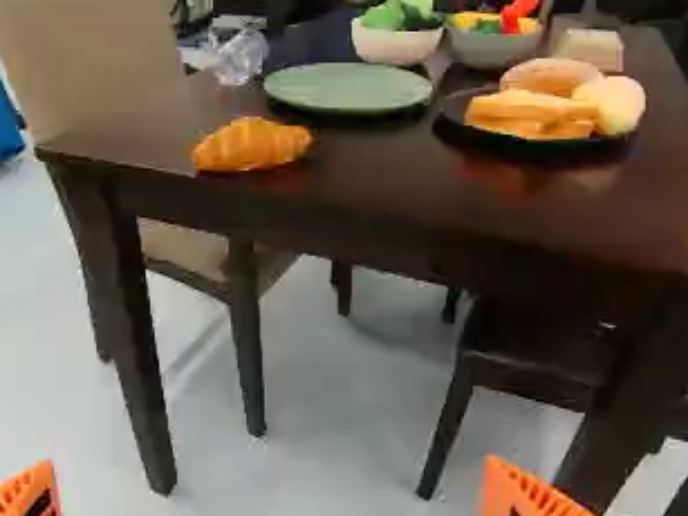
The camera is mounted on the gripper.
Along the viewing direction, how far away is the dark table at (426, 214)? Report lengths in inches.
roughly 21.4 inches
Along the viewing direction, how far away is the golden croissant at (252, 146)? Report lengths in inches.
roughly 23.4 inches
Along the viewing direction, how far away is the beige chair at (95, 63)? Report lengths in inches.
roughly 44.6 inches
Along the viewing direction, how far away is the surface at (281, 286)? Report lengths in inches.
roughly 64.9 inches
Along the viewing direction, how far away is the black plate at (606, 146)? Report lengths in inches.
roughly 27.9 inches
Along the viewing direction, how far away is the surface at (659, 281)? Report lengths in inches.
roughly 18.9 inches
